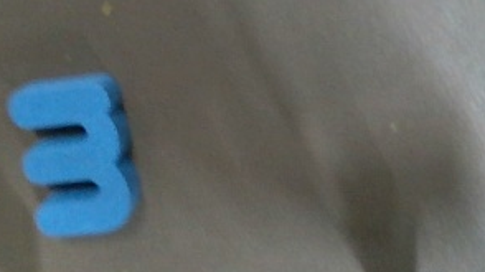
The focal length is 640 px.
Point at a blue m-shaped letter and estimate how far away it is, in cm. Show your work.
Position in the image: (76, 157)
Endpoints: (58, 78), (95, 235)
Span in pixels = √((95 - 58)² + (235 - 78)²) = 161 px
Real span ≈ 3.8 cm
Depth = focal length × real span / span in pixels = 640 × 3.8 / 161 = 15.1 cm
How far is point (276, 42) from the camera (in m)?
0.14
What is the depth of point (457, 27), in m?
0.14
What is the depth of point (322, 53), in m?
0.14
